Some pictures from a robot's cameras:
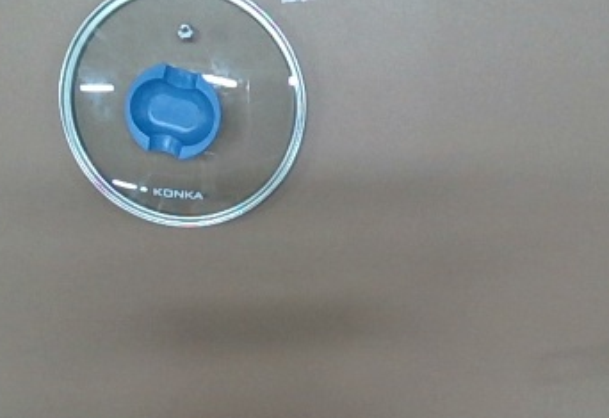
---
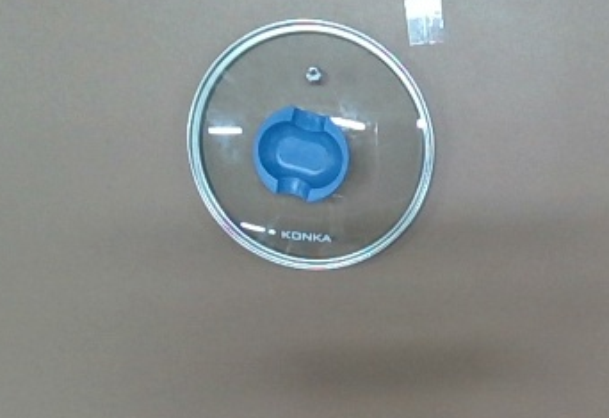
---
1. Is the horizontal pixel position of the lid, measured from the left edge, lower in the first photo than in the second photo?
Yes
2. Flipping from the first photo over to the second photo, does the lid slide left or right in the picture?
Right
